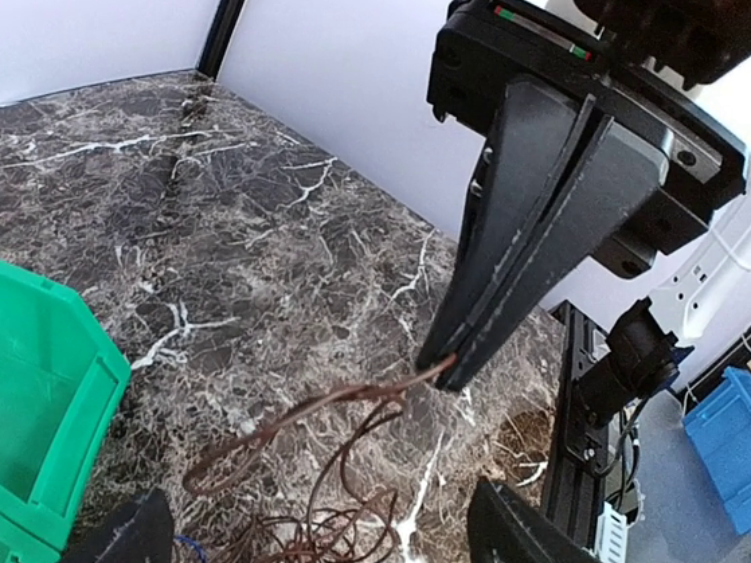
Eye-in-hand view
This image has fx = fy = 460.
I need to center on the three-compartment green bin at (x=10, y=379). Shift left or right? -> left
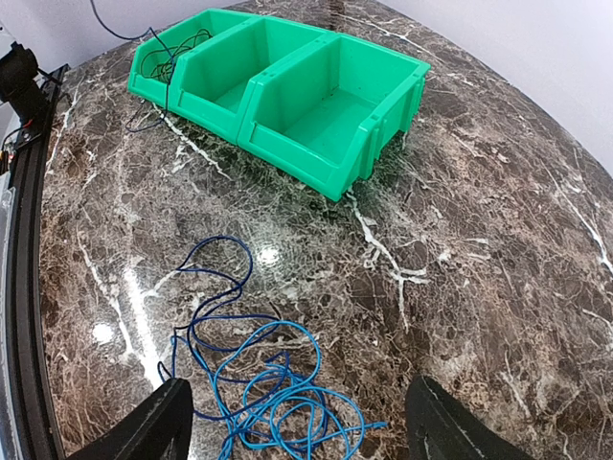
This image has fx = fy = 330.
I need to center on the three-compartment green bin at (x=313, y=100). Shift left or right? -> right
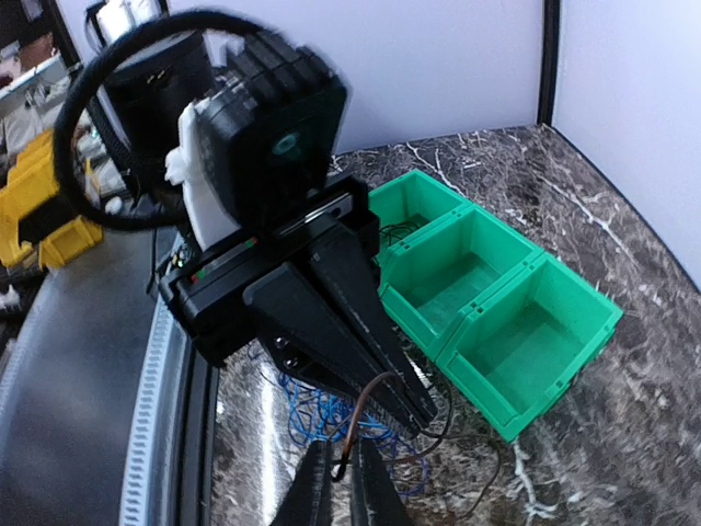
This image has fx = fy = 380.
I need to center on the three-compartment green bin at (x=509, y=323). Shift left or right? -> right
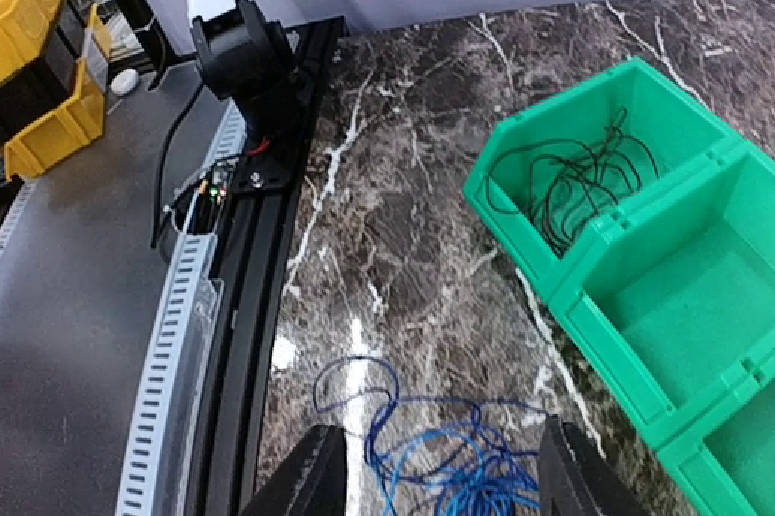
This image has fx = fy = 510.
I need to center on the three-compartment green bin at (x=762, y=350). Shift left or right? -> right
